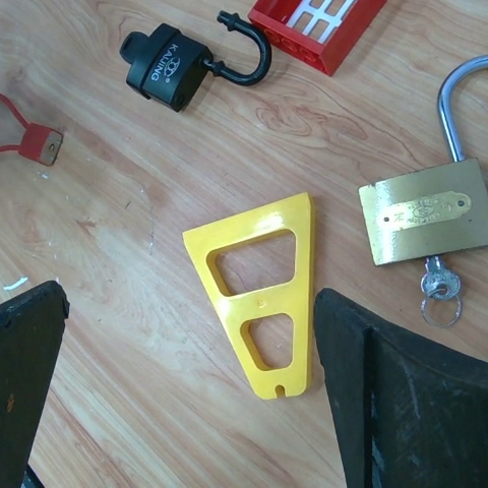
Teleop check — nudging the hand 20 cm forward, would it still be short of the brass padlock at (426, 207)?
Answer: No.
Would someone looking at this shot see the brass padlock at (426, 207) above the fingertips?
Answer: Yes.
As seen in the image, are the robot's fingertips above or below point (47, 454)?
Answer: In the image, the robot's fingertips are above point (47, 454).
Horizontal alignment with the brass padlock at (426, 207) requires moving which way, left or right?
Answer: Hmm, right.
